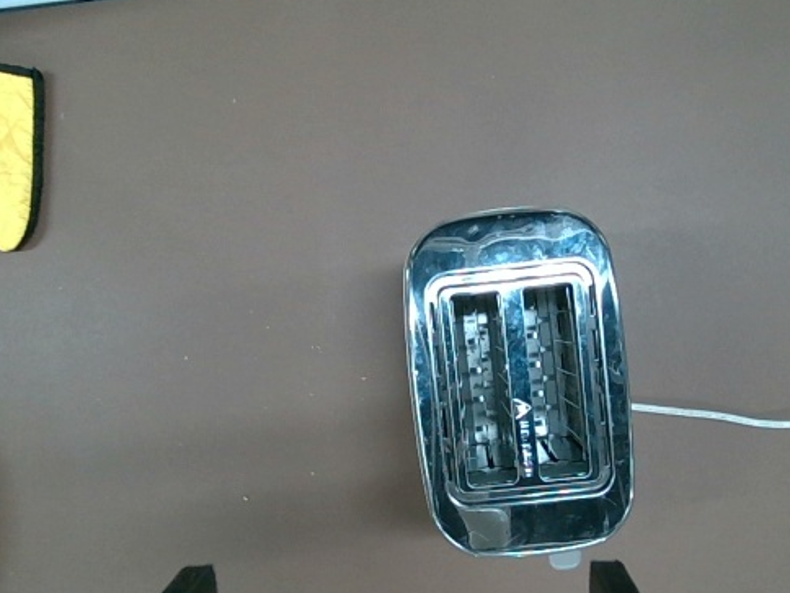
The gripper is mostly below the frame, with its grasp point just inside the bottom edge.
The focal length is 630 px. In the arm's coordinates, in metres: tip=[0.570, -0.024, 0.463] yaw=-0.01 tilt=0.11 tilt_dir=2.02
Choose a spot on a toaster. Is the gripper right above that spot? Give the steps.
Toaster: pixel (521, 378)
Where the gripper would land: (447, 420)
Error right in the image ≈ 0.053 m
Error up in the image ≈ 0.030 m
Image right, in the arm's axes = (cos(yaw), sin(yaw)) = (cos(-0.01), sin(-0.01)) = (1.000, -0.010)
Image up, in the arm's axes = (-sin(yaw), cos(yaw)) = (0.010, 1.000)
Move = error right × image right + error up × image up = 0.053 × (1.000, -0.010) + 0.030 × (0.010, 1.000) = (0.053, 0.029) m
New position = tip + move = (0.570, -0.024) + (0.053, 0.029) = (0.623, 0.005) m
Length of the move = √(0.053² + 0.029²) = 0.060 m
Lined up (within 0.02 m)? 0.060 ≥ 0.02, so no
